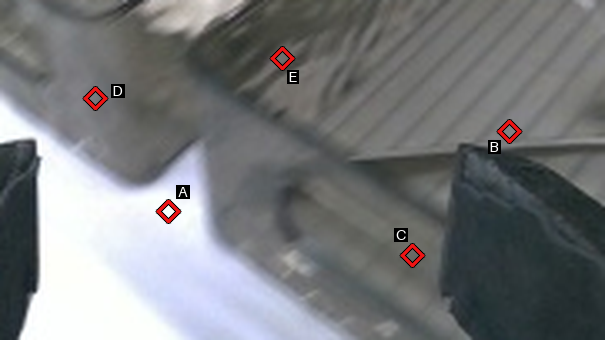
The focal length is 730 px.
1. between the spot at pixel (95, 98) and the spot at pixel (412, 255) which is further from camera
spot at pixel (95, 98)
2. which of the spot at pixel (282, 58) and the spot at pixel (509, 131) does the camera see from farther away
spot at pixel (509, 131)
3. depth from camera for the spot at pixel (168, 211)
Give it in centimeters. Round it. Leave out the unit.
24
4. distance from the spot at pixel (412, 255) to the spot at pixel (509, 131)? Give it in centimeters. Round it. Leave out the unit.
12
